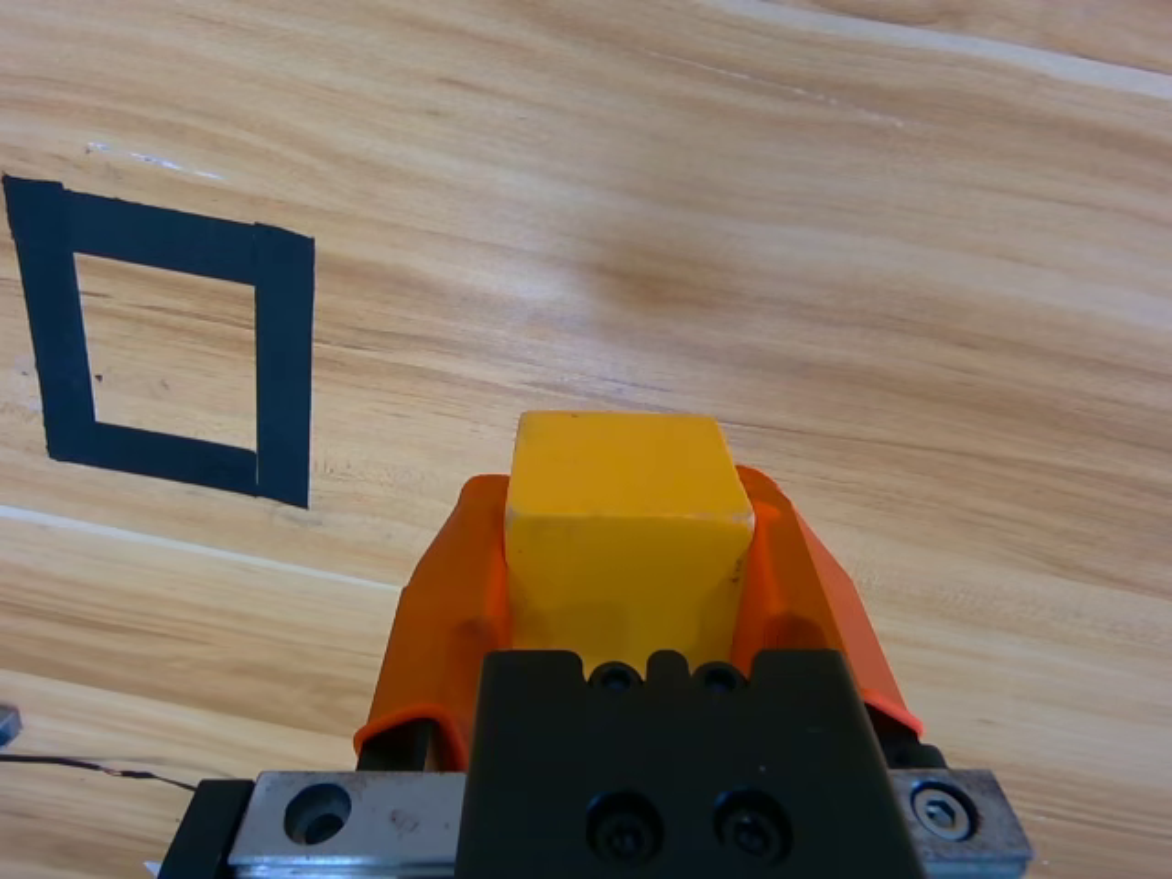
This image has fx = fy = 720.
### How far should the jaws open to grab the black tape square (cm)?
10.2 cm.

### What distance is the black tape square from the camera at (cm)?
23.3 cm.

